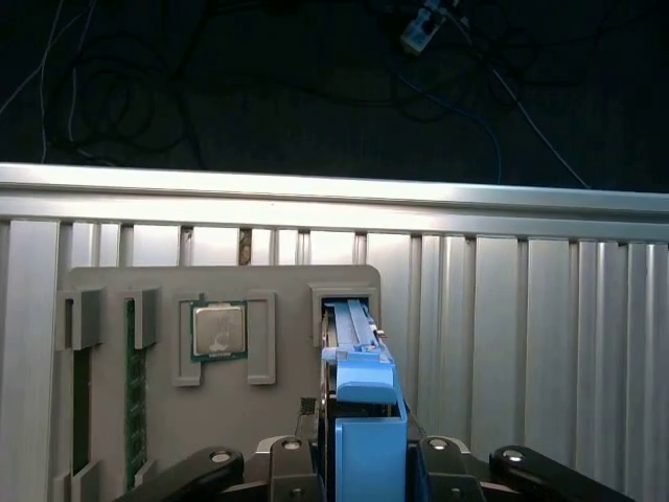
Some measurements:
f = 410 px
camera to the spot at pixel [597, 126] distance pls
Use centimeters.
approximately 118.5 centimeters
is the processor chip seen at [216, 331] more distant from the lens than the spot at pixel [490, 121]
no
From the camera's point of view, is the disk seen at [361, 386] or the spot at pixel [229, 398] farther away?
the spot at pixel [229, 398]
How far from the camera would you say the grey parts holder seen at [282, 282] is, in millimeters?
approximately 255 millimeters
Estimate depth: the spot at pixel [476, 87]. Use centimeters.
approximately 115.7 centimeters
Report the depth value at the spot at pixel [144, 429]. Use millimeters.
approximately 257 millimeters
